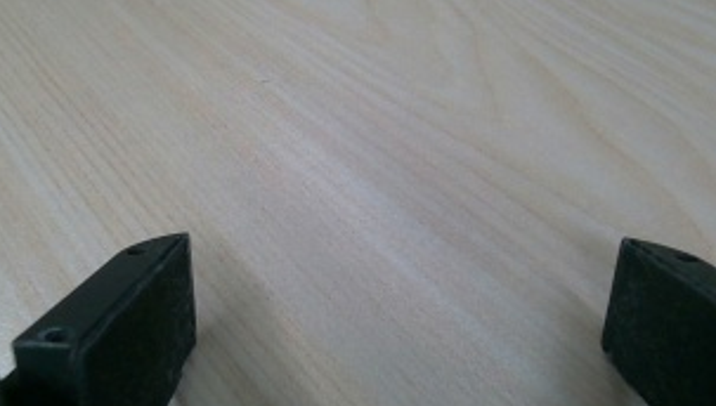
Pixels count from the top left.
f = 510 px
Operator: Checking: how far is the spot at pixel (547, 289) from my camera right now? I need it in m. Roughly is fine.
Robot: 0.11 metres
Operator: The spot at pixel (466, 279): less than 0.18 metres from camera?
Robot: yes
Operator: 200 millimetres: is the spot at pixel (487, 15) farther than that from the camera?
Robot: no
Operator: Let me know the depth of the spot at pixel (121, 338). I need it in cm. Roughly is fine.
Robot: 6 centimetres
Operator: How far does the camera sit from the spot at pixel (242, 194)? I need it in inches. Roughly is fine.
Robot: 5 inches
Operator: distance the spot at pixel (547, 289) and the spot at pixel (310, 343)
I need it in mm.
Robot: 50 millimetres
